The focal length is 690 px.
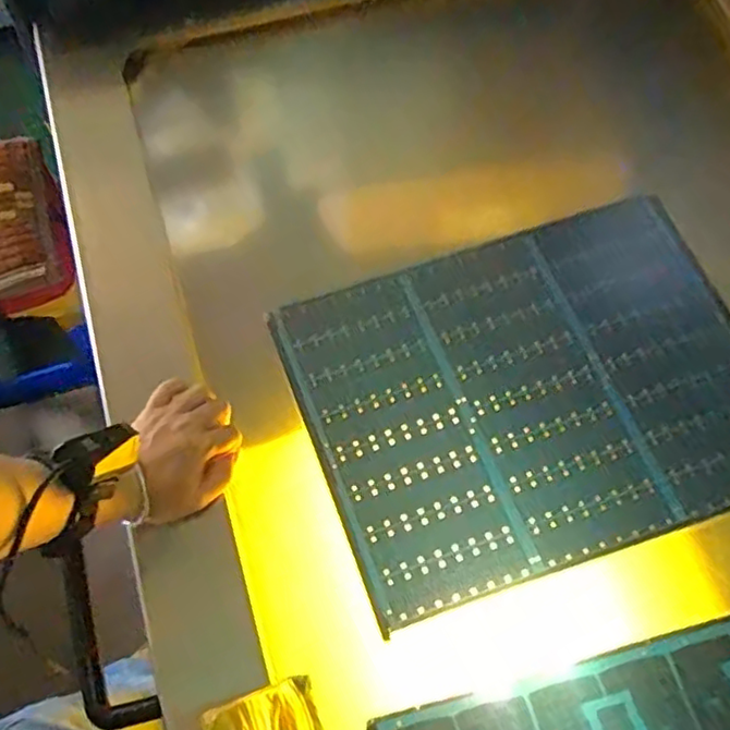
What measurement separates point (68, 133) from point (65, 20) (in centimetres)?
13.2

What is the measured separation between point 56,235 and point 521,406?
0.856m

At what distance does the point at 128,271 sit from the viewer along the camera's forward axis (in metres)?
1.098

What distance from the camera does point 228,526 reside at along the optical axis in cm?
59.6

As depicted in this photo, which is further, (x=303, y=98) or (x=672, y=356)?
(x=303, y=98)

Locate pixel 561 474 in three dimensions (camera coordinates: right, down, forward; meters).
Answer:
(0.179, 0.103, 0.647)

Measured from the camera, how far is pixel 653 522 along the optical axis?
0.632 m

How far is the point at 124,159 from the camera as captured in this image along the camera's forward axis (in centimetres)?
97.2

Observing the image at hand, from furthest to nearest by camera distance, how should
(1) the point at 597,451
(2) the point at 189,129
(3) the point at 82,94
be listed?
(2) the point at 189,129
(3) the point at 82,94
(1) the point at 597,451

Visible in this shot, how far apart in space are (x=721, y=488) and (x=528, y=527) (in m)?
0.178

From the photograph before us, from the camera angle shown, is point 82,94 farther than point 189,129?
No

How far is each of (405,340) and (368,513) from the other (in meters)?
0.181

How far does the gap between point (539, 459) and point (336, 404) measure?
196mm

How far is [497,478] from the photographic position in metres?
0.640

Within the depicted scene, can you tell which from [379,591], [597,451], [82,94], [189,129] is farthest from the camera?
[189,129]

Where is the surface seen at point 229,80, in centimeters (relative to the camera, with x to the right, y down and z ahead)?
(-18.2, -37.3, 93.2)

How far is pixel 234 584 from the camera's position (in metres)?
0.581

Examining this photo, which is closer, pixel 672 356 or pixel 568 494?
pixel 568 494

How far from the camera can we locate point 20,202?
1.185 m

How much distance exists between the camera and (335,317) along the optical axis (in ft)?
2.313

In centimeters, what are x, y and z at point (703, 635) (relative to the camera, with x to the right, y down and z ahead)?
(28.3, 23.0, 59.2)

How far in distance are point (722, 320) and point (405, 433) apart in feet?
1.133

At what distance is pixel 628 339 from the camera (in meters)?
0.717
